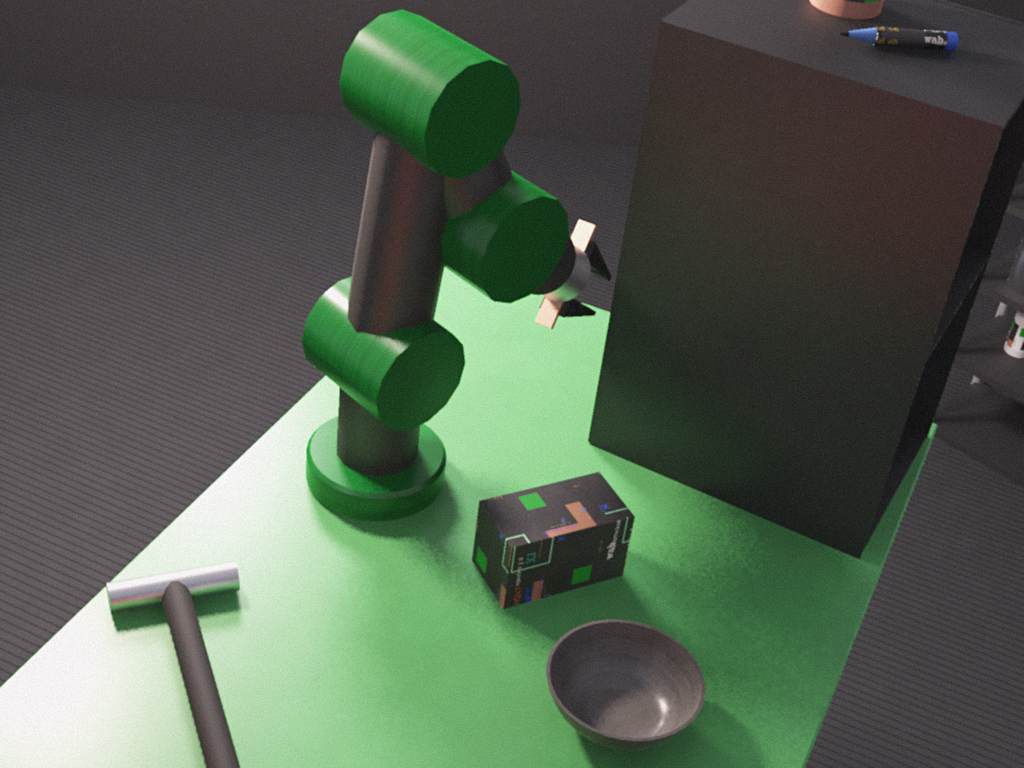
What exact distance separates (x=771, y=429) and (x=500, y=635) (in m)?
0.330

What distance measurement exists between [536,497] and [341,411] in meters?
0.201

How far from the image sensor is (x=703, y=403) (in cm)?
142.6

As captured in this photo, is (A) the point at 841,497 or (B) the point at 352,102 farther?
(A) the point at 841,497

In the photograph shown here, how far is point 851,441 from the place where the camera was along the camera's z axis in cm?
136.3

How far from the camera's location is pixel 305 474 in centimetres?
143.8

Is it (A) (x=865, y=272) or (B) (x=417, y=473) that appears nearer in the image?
(A) (x=865, y=272)

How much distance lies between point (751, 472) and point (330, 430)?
41.2 centimetres

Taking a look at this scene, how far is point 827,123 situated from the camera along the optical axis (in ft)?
4.015

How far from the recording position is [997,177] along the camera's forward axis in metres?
1.416

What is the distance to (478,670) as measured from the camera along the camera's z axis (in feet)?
4.124

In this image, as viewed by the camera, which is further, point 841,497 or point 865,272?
point 841,497

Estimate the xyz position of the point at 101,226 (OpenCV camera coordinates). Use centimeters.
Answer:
(-95.2, -36.5, 342.9)

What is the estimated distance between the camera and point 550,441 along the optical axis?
4.990 feet

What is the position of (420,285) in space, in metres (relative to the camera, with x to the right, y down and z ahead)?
(-0.079, -0.086, 1.284)

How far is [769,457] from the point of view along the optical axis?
4.653ft

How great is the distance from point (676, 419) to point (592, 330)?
0.270 meters
